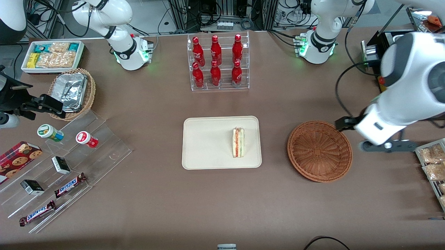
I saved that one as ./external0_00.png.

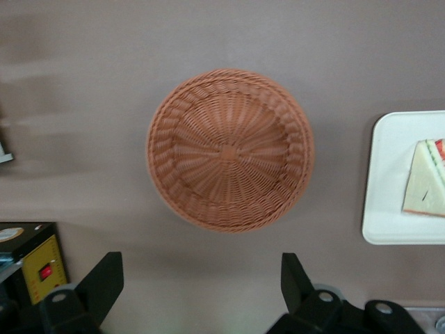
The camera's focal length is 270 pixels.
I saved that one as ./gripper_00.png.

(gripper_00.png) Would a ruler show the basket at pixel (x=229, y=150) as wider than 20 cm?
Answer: yes
